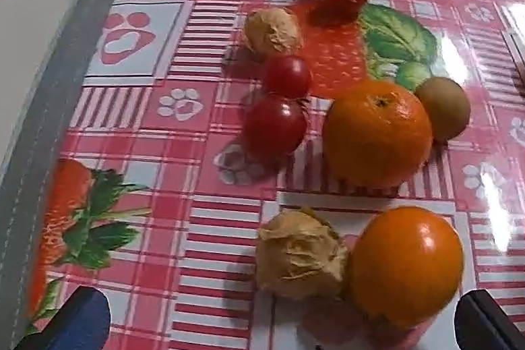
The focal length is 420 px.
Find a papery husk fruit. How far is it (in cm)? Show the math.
Location: (298, 252)
Opposite edges: (255, 254), (348, 254)
Size in pixels = 348 - 255 = 93 px
Real size ~ 2.7 cm
Distance = focal length * real size / size in pixels = 420 * 2.7 / 93 = 12.2 cm
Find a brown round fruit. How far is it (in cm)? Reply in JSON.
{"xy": [442, 107], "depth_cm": 15.1}
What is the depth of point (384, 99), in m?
0.134
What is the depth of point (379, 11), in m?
0.214
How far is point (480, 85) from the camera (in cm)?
18.4
